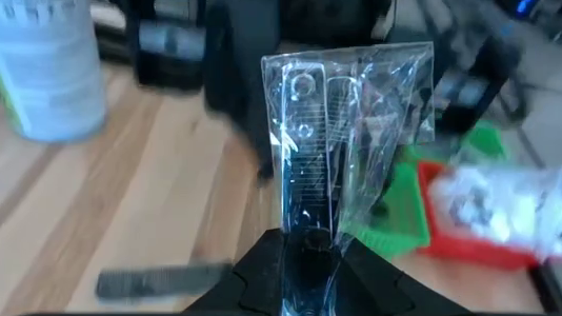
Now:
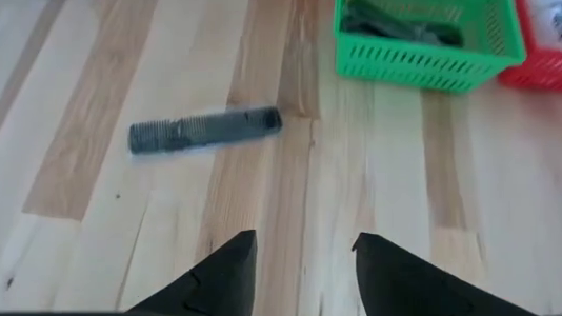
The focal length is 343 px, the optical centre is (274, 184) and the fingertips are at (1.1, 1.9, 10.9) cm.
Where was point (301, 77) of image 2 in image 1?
[257, 231]
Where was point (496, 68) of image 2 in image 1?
[408, 247]
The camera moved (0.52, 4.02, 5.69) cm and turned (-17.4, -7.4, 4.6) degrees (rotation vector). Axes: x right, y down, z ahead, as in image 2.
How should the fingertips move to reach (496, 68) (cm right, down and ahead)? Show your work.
Same point in image 1: (408, 247)
Lens distortion: small
Corrected for the turn = (408, 247) rotated by (17.4, 7.4, -4.6) degrees = (462, 129)
Disparity in y = 129 − 68 = 61 px
Pixels from centre = 129 − 184 = -55 px
Depth = (focal length × move down − pixels from centre × move ahead) / disparity = (343 × 4.02 − (-55) × 5.69) / 61 = (1378.86 − (-312.95)) / 61 = 1691.81 / 61 = 27.7 cm
Right of the camera ≈ 18.1 cm
Down from the camera ≈ -9.4 cm
From the fingertips = (right, down, depth) − fingertips = (18.1, -9.4, 27.7) − (1.1, 1.9, 10.9) = (17.0, -11.3, 16.8) cm
Between the fingers? no
